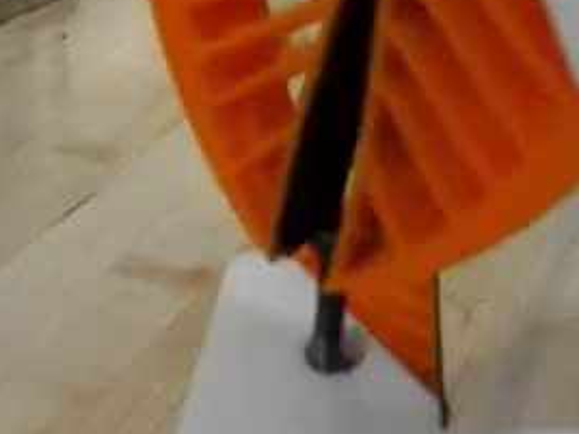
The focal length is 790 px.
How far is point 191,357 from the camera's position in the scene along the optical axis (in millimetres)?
362

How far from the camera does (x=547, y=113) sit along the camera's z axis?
0.323 feet

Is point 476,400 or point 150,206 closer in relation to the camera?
point 476,400

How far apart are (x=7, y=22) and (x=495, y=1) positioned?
56.2 cm

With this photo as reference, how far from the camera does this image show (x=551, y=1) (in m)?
0.08

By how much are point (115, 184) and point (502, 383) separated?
0.774ft

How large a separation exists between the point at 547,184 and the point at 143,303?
0.993 ft

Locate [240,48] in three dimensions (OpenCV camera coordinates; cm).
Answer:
(-0.8, -2.8, 13.2)

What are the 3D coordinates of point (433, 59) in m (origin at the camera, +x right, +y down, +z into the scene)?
(0.020, -0.023, 0.110)

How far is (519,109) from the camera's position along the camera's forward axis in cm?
10.2

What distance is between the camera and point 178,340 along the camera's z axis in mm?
369

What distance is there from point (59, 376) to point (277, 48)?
0.851 ft

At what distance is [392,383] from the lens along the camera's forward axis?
0.385 feet

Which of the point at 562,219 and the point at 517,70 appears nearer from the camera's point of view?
the point at 517,70

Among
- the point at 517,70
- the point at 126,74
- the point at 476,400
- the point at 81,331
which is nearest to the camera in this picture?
the point at 517,70

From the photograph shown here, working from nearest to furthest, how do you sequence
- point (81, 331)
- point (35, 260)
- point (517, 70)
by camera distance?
point (517, 70) → point (81, 331) → point (35, 260)

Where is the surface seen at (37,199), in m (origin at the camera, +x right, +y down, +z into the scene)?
(-0.129, -0.010, 0.446)

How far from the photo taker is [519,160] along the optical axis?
105mm

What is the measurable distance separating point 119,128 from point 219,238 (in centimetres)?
12.0

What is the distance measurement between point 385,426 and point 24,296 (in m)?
0.32

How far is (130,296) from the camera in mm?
390

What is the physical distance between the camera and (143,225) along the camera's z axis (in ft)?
1.41

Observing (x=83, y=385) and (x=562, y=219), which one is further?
(x=562, y=219)
